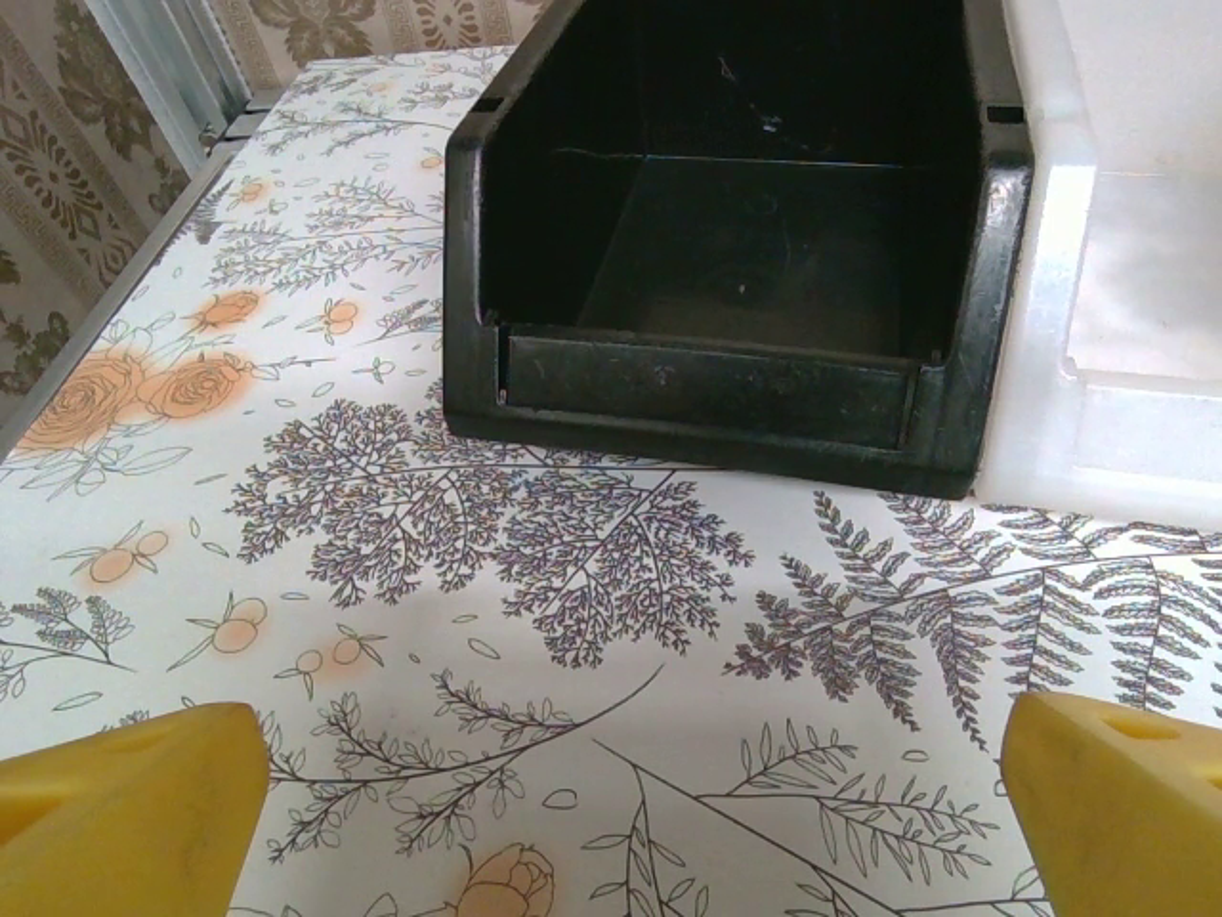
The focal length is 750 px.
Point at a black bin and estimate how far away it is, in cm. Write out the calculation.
Position in the image: (726, 392)
Endpoints: (445, 237), (1018, 250)
Size in the image = sqrt((1018 - 445)^2 + (250 - 237)^2) = 573 px
True size ≈ 12.0 cm
Depth = focal length * true size / size in the image = 750 * 12.0 / 573 = 15.7 cm
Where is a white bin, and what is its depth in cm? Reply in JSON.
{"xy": [1127, 287], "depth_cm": 22.2}
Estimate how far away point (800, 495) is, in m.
0.191
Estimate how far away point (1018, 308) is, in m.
0.143
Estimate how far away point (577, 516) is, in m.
0.194
